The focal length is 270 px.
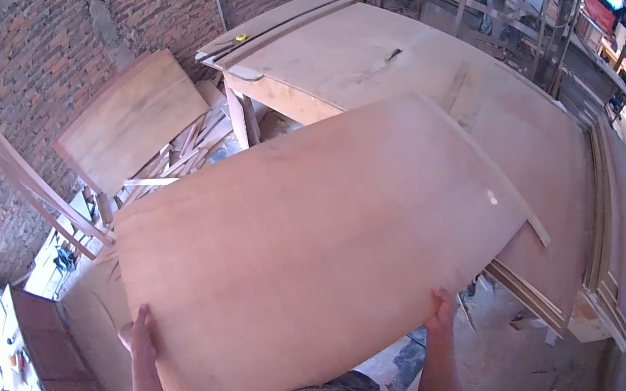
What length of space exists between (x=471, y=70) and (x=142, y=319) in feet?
5.883

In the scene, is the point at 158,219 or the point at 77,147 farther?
the point at 77,147

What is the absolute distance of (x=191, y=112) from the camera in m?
2.030

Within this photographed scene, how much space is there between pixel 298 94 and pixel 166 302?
3.259ft

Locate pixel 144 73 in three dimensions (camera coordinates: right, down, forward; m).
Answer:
(-1.380, -1.041, 1.728)

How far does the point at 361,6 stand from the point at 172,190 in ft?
5.776

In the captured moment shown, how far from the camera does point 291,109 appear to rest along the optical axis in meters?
1.279

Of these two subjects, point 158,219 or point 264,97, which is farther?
point 264,97

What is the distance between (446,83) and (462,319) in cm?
129.7

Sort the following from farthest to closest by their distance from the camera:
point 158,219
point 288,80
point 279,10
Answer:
1. point 279,10
2. point 288,80
3. point 158,219

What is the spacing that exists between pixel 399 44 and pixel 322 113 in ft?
2.342

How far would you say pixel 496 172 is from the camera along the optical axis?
2.445ft

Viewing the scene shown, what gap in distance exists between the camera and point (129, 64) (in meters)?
1.638

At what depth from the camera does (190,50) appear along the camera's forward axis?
2.088 m

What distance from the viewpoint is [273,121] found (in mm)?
2064

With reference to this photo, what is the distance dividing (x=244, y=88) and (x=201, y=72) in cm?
129.4

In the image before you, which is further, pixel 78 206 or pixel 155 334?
pixel 78 206

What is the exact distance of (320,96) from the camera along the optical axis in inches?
42.05

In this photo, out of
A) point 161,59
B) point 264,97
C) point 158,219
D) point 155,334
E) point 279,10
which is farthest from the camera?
point 161,59

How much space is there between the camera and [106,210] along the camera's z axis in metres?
1.693

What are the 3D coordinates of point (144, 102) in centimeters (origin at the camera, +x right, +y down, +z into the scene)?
(-137.9, -79.7, 179.8)

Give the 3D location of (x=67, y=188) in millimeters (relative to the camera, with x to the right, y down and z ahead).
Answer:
(-2266, -91, 1680)

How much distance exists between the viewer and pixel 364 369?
111.5cm
